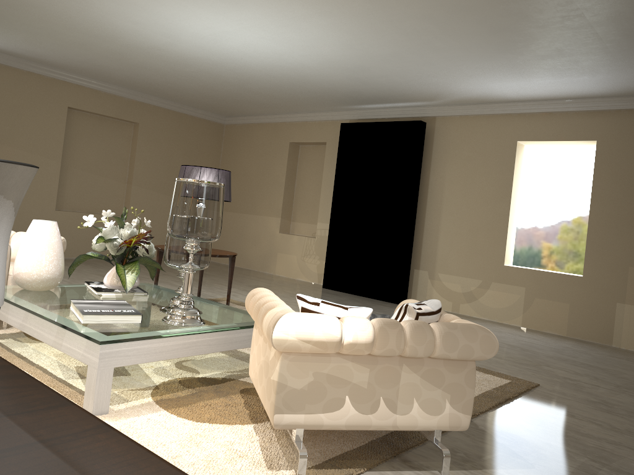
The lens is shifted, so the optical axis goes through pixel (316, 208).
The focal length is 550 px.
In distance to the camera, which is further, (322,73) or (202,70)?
(202,70)

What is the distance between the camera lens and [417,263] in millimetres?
6500

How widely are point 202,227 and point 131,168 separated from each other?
572 cm

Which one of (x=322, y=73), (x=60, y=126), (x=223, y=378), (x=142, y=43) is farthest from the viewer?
(x=60, y=126)

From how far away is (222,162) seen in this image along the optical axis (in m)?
8.92

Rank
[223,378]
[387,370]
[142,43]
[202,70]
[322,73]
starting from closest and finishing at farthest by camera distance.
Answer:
[387,370]
[223,378]
[142,43]
[322,73]
[202,70]

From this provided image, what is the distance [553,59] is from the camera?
440cm

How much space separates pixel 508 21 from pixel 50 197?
5747mm

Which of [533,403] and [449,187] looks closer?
[533,403]

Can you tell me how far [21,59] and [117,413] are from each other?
5703 mm

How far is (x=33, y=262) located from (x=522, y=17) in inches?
132

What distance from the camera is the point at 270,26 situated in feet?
14.4

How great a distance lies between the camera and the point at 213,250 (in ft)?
15.3

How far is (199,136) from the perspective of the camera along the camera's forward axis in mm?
8602

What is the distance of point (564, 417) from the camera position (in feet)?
9.26

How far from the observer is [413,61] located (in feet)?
16.0

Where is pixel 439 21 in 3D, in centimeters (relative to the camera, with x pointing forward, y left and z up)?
(389, -87, 133)

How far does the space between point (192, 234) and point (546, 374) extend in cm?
265

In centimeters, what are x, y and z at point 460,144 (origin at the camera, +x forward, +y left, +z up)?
(628, -165, 73)

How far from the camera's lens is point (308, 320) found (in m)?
1.82

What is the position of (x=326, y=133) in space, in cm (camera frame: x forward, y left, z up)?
(757, -13, 103)

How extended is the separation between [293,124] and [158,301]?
458 cm

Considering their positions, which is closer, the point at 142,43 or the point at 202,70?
the point at 142,43
